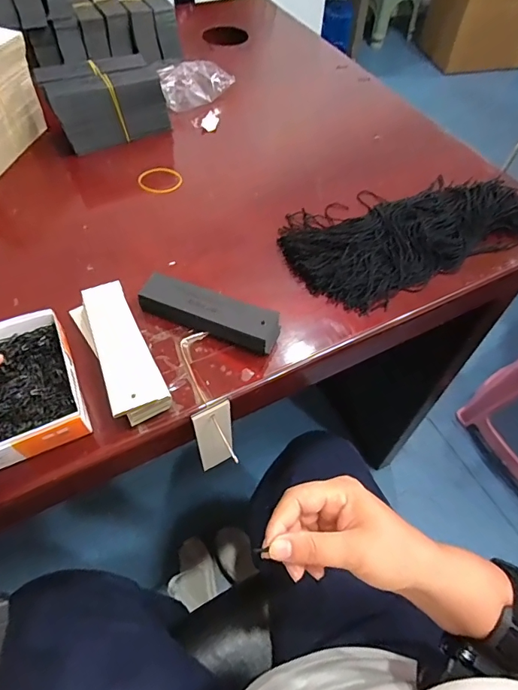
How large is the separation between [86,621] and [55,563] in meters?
0.535

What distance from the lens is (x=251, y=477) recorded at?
1013mm

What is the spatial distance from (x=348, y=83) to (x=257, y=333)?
52.2 cm

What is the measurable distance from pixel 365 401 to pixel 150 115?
727 millimetres

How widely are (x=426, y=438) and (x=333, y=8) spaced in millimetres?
2027

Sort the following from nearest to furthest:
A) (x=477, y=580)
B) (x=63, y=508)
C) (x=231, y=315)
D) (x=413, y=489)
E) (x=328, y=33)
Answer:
(x=477, y=580) → (x=231, y=315) → (x=63, y=508) → (x=413, y=489) → (x=328, y=33)

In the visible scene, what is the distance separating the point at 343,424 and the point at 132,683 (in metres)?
0.751

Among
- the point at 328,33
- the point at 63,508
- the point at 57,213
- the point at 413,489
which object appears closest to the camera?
the point at 57,213

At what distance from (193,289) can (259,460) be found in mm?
694

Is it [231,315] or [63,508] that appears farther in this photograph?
[63,508]

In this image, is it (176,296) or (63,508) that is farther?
(63,508)

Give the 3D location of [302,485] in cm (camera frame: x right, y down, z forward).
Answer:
(3.2, 10.2, 32.5)

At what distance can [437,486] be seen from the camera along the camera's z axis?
1043mm

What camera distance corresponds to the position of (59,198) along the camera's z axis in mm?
501

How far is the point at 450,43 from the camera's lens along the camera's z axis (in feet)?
7.343

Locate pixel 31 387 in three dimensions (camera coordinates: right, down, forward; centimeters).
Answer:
(-17.8, 3.3, 35.5)

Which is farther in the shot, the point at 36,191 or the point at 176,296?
the point at 36,191

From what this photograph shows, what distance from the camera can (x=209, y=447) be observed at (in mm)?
1002

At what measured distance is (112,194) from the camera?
510 mm

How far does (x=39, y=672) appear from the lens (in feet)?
1.483

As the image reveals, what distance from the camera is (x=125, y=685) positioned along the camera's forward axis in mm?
434

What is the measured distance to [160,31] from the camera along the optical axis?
65.1 cm

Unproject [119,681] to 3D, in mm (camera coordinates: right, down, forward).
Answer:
(-134, 323, 437)
